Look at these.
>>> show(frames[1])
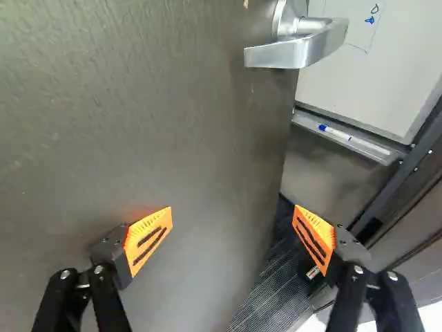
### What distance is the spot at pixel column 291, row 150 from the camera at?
40.4 in

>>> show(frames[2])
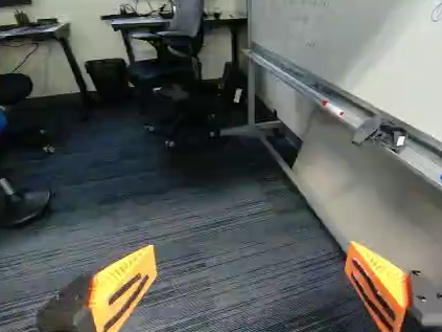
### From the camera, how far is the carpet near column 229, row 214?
55.5 in

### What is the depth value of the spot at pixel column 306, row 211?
54.4 in

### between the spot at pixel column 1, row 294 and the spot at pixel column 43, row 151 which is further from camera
The spot at pixel column 43, row 151

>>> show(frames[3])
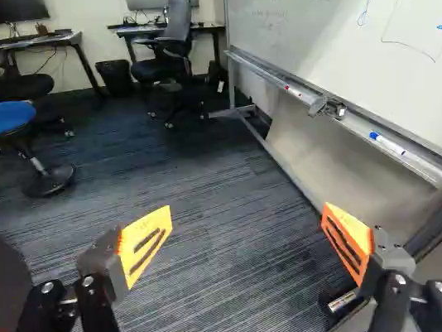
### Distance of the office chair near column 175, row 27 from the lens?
72.8 in

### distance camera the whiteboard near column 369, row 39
22.0 in

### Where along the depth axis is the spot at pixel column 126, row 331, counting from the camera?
33.4 in

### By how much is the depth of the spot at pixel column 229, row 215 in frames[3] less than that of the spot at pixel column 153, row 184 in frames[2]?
18.8 in

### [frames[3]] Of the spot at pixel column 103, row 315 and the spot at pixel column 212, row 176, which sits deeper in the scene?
The spot at pixel column 212, row 176

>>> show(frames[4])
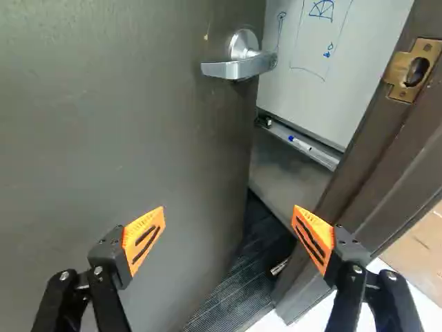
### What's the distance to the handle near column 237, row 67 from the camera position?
9.3 in

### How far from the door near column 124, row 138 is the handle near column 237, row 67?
7.5 in

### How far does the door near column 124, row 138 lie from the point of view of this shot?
9.0 in

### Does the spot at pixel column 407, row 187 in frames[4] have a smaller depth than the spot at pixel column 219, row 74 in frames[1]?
No

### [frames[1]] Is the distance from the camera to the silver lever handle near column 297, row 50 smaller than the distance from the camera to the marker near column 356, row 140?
Yes

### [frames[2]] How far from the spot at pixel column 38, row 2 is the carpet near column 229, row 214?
105.9 in

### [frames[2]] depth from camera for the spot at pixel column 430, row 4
21.7 in

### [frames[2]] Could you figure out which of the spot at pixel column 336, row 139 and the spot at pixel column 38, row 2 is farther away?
The spot at pixel column 38, row 2

